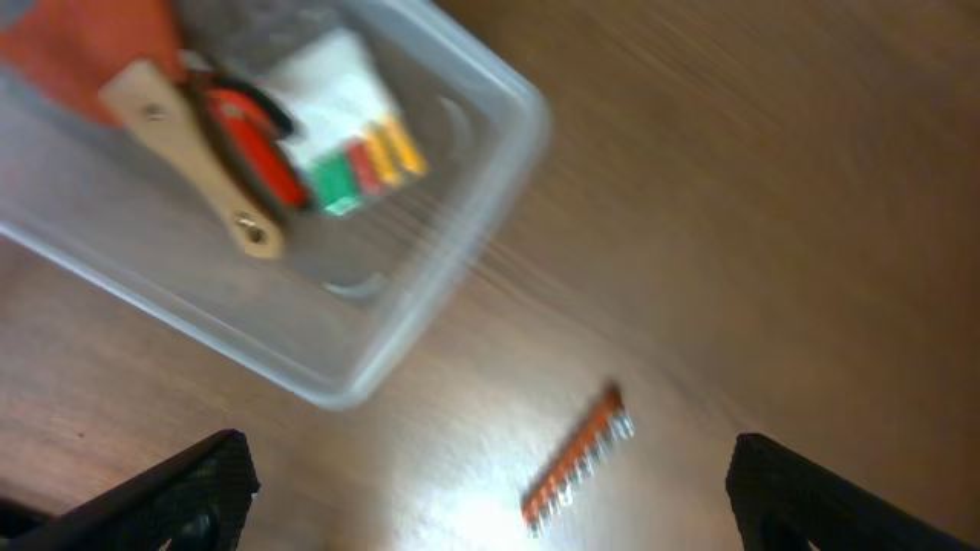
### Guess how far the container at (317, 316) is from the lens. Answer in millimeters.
340

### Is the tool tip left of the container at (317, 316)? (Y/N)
N

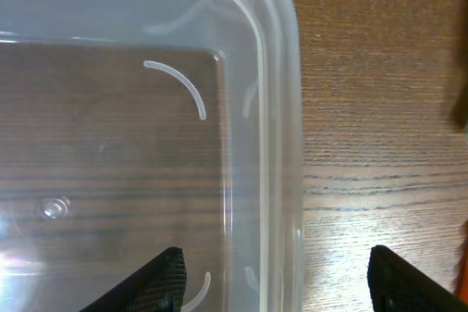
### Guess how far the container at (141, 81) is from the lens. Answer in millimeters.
150

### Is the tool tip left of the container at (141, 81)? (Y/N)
N

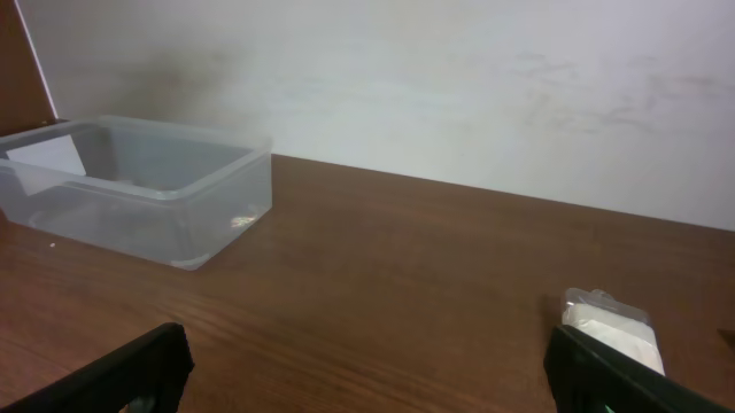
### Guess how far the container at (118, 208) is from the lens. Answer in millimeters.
385

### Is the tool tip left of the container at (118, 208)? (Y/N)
N

